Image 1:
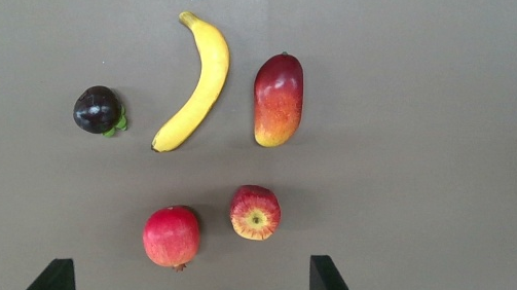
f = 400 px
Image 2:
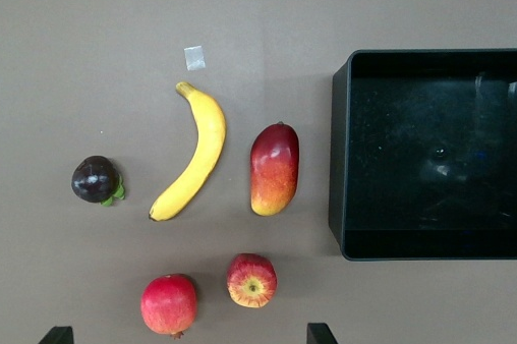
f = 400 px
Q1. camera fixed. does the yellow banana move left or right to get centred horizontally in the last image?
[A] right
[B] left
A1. A

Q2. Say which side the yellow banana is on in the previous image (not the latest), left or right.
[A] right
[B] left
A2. B

